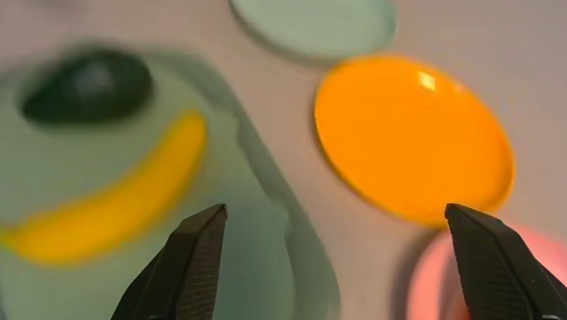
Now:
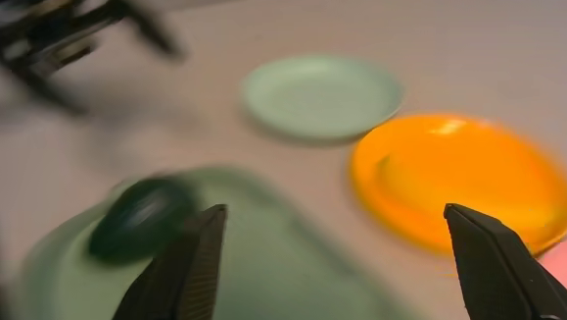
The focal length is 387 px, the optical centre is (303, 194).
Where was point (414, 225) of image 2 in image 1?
[351, 170]
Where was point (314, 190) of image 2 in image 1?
[271, 108]
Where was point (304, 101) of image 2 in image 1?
[295, 7]
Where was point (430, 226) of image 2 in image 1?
[366, 175]
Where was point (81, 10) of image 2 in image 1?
out of view
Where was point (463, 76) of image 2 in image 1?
[470, 28]
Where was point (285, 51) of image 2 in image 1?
out of view
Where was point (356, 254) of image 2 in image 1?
[287, 183]
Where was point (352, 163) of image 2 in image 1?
[317, 90]
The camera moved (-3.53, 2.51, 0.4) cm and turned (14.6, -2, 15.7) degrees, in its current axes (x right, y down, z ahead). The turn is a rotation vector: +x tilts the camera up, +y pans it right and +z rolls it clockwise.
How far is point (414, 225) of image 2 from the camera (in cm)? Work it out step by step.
Same point in image 1: (351, 170)
Lens distortion: small
Corrected for the turn = (351, 170) rotated by (-14.6, 2, -15.7) degrees = (371, 254)
Parallax in x = 371 - 414 = -43 px
Pixels from centre = 371 - 303 = 68 px
Depth = (focal length * move right - pixels from centre * move ahead) / parallax = (387 * (-3.53) - 68 * 0.4) / (-43) = (-1366.11 - 27.2) / (-43) = -1393.31 / (-43) = 32.4 cm
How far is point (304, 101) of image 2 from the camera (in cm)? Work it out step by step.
Same point in image 1: (295, 7)
Lens distortion: small
Corrected for the turn = (295, 7) rotated by (-14.6, 2, -15.7) degrees = (275, 123)
Parallax in x = 275 - 304 = -29 px
Pixels from centre = 275 - 303 = -28 px
Depth = (focal length * move right - pixels from centre * move ahead) / parallax = (387 * (-3.53) - (-28) * 0.4) / (-29) = (-1366.11 - (-11.2)) / (-29) = -1354.91 / (-29) = 46.7 cm
